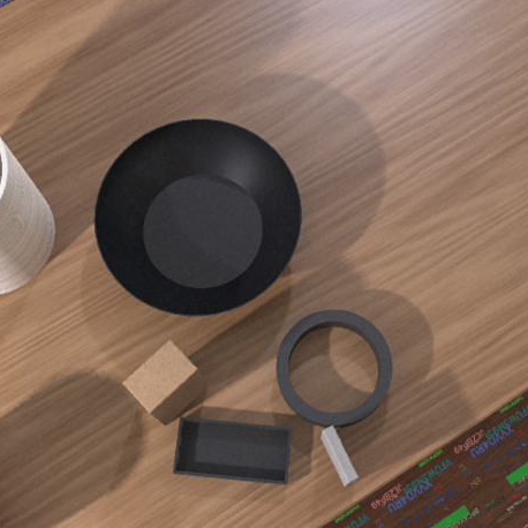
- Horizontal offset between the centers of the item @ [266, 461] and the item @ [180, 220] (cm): 19.2
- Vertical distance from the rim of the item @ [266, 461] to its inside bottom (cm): 1.1
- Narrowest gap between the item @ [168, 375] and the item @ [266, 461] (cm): 0.5
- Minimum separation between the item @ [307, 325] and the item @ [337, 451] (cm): 0.4
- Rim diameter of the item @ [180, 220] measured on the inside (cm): 17.0
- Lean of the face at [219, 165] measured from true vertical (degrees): 42
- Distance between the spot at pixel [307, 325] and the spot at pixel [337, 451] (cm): 11.5
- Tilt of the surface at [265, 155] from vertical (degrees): 32
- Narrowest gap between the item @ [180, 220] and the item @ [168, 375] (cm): 2.8
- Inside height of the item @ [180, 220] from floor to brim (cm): 4.4
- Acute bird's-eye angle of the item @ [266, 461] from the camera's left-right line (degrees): 6
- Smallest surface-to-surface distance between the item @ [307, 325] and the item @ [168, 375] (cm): 5.8
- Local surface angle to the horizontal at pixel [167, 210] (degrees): 0
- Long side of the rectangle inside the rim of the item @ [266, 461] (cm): 8.8
